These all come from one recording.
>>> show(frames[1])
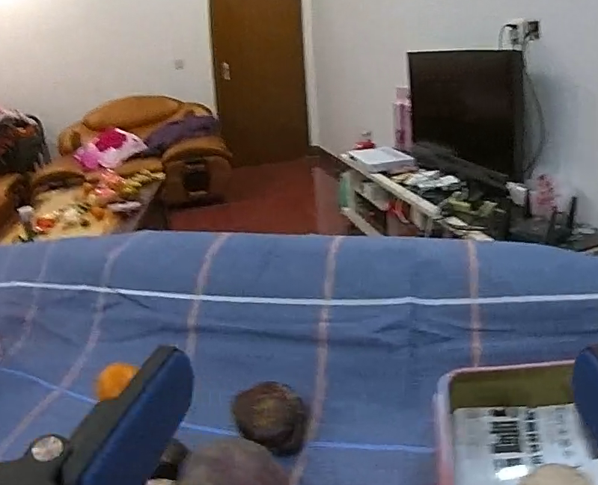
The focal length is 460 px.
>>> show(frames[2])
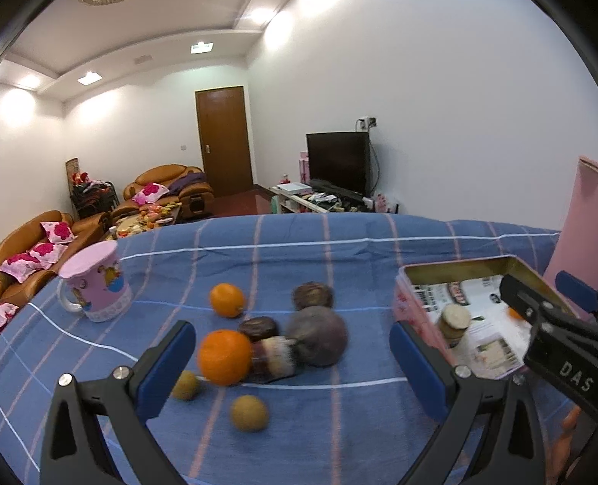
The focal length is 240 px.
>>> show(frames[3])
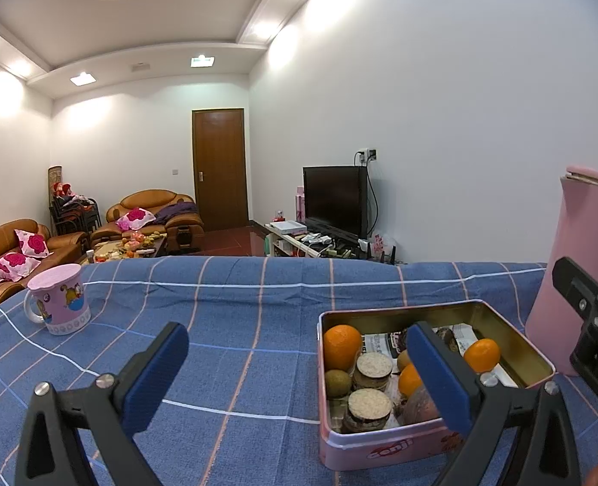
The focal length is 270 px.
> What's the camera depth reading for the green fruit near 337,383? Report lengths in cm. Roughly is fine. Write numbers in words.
twenty centimetres
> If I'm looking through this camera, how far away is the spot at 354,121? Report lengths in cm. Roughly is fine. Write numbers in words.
one hundred sixty-nine centimetres
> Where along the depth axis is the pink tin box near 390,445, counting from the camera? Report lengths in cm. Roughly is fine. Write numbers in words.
twelve centimetres
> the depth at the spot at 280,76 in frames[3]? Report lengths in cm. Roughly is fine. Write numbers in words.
two hundred seventy-two centimetres
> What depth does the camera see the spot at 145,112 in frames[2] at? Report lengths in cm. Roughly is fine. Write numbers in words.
two hundred ninety-five centimetres
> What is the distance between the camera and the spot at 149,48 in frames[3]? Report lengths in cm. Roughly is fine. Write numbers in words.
two hundred thirty centimetres
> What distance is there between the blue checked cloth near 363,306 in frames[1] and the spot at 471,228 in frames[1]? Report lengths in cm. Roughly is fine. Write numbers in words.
one hundred fifteen centimetres
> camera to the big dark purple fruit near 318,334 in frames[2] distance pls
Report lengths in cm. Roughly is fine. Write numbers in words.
sixteen centimetres
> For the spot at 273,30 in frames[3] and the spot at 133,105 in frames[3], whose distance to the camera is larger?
the spot at 133,105 in frames[3]
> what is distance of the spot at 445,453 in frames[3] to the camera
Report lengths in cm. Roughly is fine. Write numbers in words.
thirteen centimetres
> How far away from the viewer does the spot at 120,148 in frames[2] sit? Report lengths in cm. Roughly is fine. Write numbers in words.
two hundred ninety-three centimetres
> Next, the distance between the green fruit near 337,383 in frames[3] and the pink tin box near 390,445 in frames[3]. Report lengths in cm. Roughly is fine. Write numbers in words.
eight centimetres
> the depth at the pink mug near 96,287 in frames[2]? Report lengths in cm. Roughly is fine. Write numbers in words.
twenty-one centimetres
